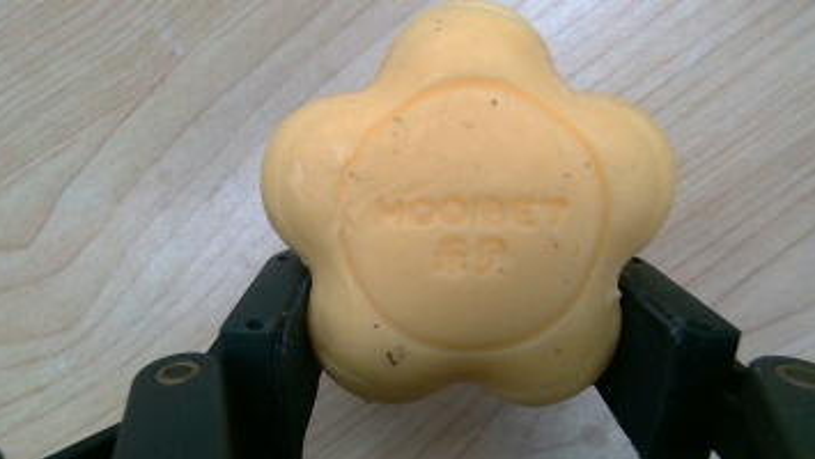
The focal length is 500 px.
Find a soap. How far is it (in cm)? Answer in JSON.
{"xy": [467, 184], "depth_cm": 6.0}
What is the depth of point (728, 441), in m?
0.069
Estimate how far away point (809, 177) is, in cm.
11.9
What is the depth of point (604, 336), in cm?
7.3
